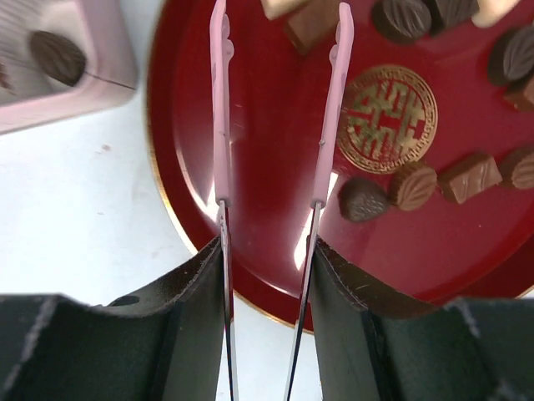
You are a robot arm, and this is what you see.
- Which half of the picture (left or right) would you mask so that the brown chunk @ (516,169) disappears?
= right
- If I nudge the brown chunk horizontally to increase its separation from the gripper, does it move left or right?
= right
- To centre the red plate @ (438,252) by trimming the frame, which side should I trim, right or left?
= left
